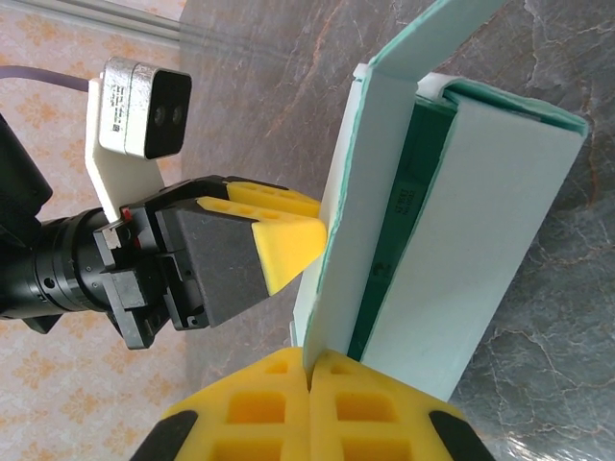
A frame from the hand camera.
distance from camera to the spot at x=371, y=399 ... 71 millimetres.
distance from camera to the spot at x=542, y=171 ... 107 millimetres.
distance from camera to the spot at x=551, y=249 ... 140 millimetres.
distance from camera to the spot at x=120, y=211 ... 184 millimetres.
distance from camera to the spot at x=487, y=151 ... 100 millimetres.
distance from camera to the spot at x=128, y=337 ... 173 millimetres.
